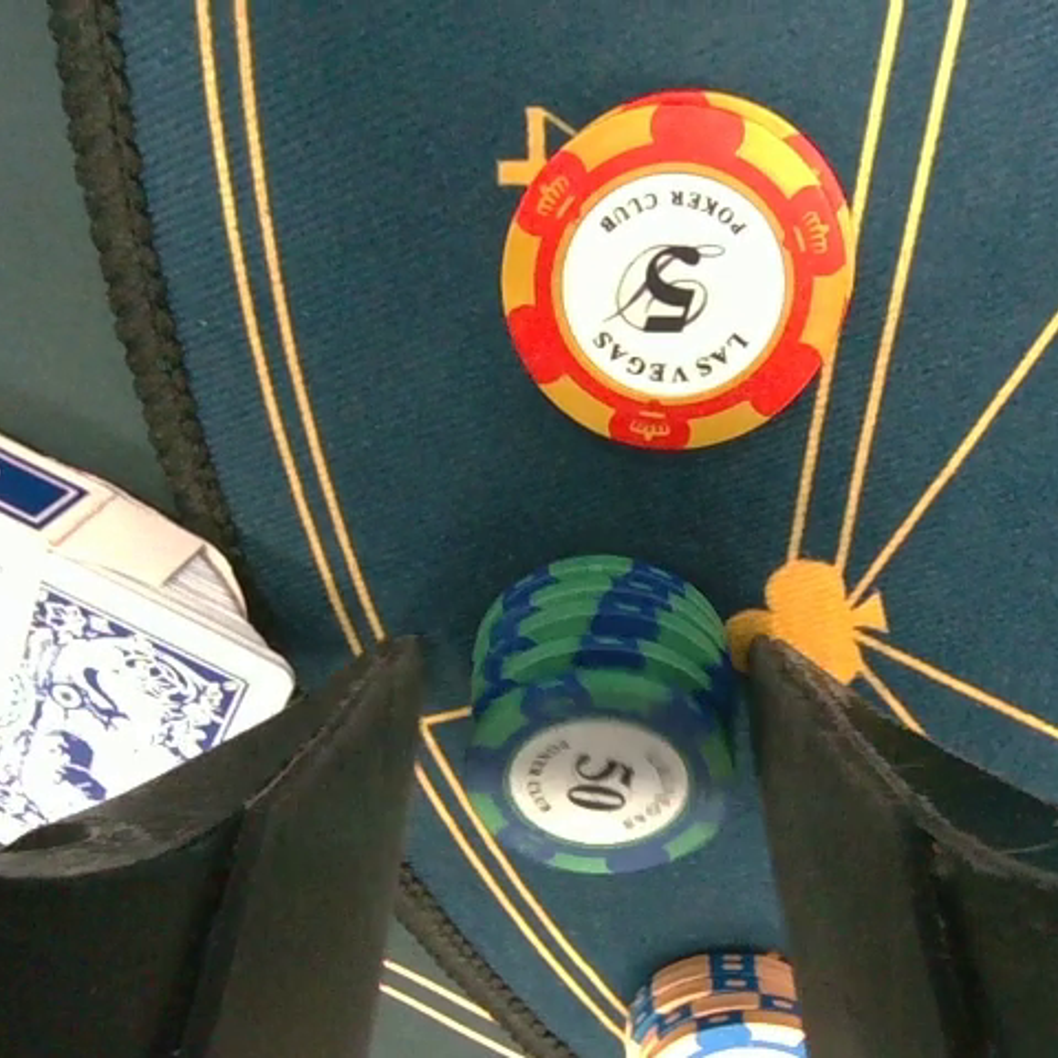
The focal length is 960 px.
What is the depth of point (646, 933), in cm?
18.0
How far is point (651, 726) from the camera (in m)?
0.13
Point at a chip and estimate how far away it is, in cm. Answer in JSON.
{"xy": [679, 236], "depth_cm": 10.8}
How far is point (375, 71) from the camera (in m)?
0.12
